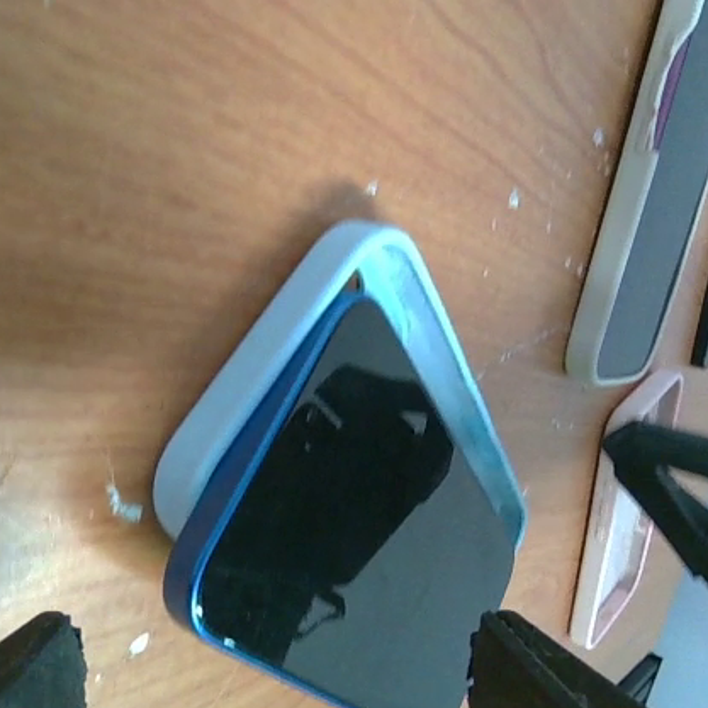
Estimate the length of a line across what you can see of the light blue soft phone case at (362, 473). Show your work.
Real span: about 8.6 cm
Endpoints: (266, 673), (444, 306)
Span in the image = sqrt((444 - 266)^2 + (673 - 306)^2) = 408 px
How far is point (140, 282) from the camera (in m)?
0.106
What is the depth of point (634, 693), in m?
0.595
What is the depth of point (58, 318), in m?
0.098
